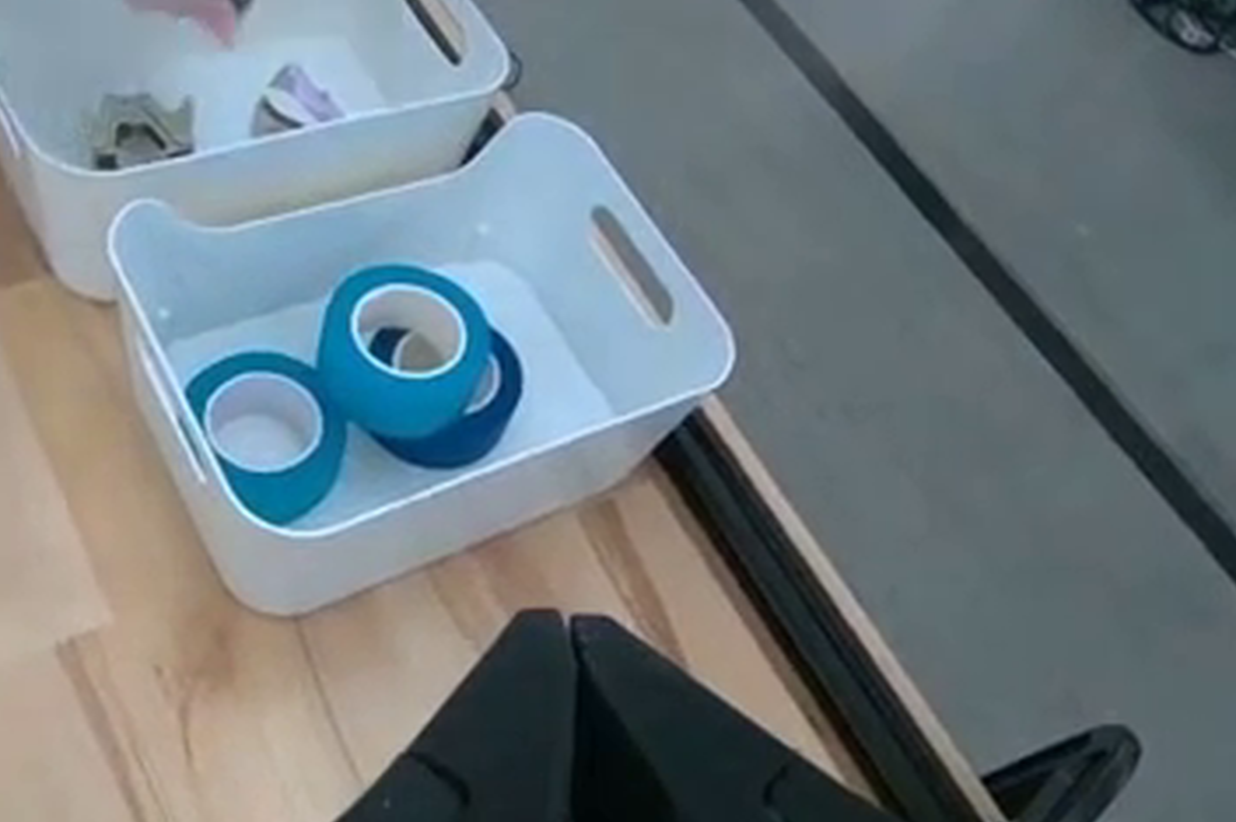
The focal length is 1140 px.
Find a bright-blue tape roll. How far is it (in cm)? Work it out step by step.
Pixel: (274, 428)
Edges: (235, 353), (314, 505)
Span in the image = √((314 - 235)² + (505 - 353)²) = 171 px
True span ≈ 6.5 cm
Depth = focal length × true span / span in the image = 1140 × 6.5 / 171 = 43.3 cm
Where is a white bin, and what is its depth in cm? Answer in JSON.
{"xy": [523, 225], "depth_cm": 48.3}
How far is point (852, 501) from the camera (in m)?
1.57
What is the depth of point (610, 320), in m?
0.47
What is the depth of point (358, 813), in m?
0.07
